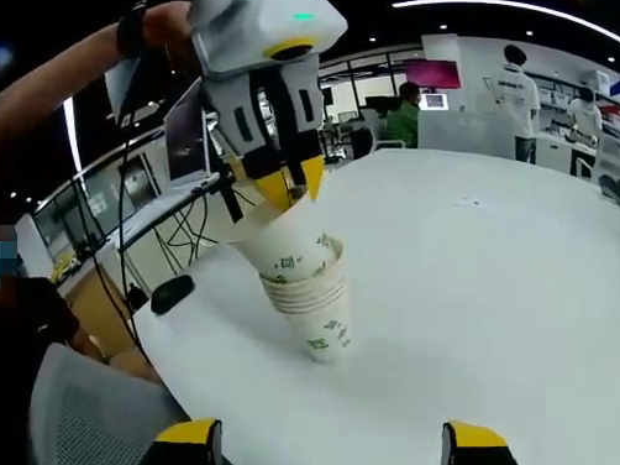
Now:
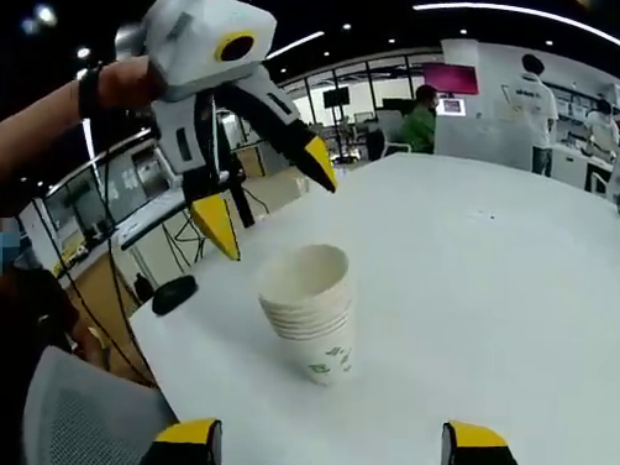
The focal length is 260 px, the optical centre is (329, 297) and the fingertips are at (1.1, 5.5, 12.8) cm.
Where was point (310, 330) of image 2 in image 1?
[308, 303]
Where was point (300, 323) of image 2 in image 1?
[298, 296]
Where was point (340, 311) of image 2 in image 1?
[335, 284]
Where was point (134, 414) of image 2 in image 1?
[138, 408]
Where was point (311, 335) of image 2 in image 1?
[309, 308]
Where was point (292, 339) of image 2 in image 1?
[291, 313]
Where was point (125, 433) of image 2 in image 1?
[131, 426]
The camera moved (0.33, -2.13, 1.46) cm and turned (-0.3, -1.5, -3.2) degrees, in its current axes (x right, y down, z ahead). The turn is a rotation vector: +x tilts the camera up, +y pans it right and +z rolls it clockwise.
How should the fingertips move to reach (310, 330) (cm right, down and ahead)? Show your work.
Same point in image 1: (308, 303)
Lens distortion: small
Corrected for the turn = (308, 303) rotated by (0.3, 1.5, 3.2) degrees = (315, 301)
Disparity in y = 301 - 330 = -29 px
Pixels from centre = 301 - 297 = 4 px
Depth = (focal length · move down - pixels from centre · move ahead) / disparity = (260 · (-2.13) - 4 · 1.46) / (-29) = (-553.8 - 5.84) / (-29) = -559.64 / (-29) = 19.3 cm
Right of the camera = (x - centre x) · depth / focal length = (310 - 329) · 19.3 / 260 = -1.4 cm
Down from the camera = (y - centre y) · depth / focal length = (330 - 297) · 19.3 / 260 = 2.4 cm
From the fingertips = (right, down, depth) - fingertips = (-1.4, 2.4, 19.3) - (1.1, 5.5, 12.8) = (-2.5, -3.1, 6.5) cm
Would the fingertips close on that exact spot? no
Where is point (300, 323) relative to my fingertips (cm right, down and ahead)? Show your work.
Same point in image 1: (298, 296)
Lens distortion: small
Corrected for the turn = (298, 296) rotated by (0.3, 1.5, 3.2) degrees = (305, 293)
Disparity in y = 293 - 323 = -30 px
Pixels from centre = 293 - 297 = -4 px
Depth = (focal length · move down - pixels from centre · move ahead) / disparity = (260 · (-2.13) - (-4) · 1.46) / (-30) = (-553.8 - (-5.84)) / (-30) = -547.96 / (-30) = 18.3 cm
Right of the camera = (x - centre x) · depth / focal length = (300 - 329) · 18.3 / 260 = -2.0 cm
Down from the camera = (y - centre y) · depth / focal length = (323 - 297) · 18.3 / 260 = 1.8 cm
From the fingertips = (right, down, depth) - fingertips = (-2.0, 1.8, 18.3) - (1.1, 5.5, 12.8) = (-3.1, -3.7, 5.5) cm
Would the fingertips close on that exact spot? no
